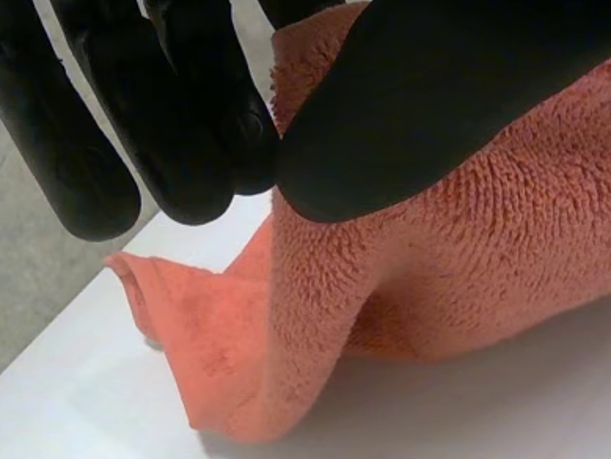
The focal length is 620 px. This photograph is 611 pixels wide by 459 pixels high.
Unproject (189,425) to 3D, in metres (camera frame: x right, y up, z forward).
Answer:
(-0.066, -0.111, 0.344)

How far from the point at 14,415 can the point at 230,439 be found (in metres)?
0.29

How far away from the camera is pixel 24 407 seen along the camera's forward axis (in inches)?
20.05

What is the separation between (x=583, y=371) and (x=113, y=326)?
15.55 inches

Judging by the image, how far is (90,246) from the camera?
651mm

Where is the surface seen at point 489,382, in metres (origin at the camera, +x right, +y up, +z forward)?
(0.071, -0.059, 0.243)

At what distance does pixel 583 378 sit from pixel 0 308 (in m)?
0.57

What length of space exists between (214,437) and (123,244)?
1.283ft

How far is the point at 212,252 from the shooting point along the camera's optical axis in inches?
20.01

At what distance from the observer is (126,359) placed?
455 millimetres

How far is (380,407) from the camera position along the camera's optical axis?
26.6 cm

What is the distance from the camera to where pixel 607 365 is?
220 millimetres

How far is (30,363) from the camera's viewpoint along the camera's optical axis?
0.58 metres

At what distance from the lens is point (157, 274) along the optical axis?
449 mm

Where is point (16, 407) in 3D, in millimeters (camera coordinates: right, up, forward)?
(-254, -157, 522)

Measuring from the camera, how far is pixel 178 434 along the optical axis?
34.3 cm

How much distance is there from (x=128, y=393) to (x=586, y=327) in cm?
29.9
